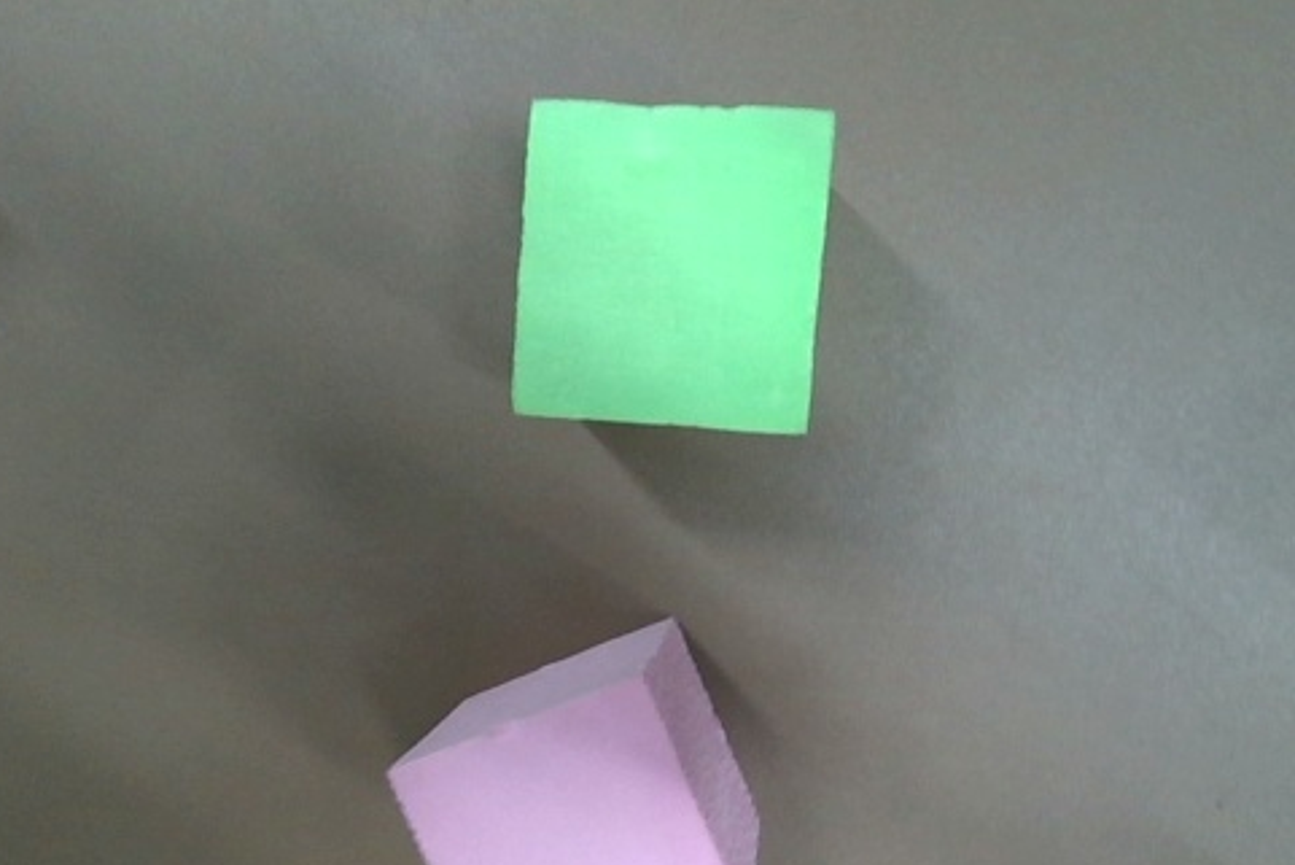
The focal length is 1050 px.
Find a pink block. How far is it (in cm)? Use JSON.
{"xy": [580, 809], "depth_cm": 21.6}
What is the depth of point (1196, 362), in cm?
24.9
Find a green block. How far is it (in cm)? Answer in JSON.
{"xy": [671, 268], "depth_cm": 19.8}
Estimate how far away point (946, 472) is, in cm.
25.8
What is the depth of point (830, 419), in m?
0.259
